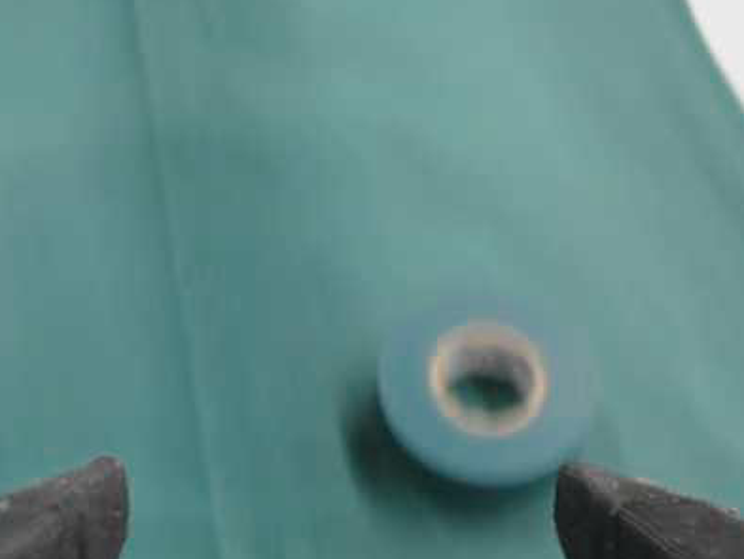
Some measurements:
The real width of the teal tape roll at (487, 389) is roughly 0.068 metres.
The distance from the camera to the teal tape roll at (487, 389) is 0.405 metres.
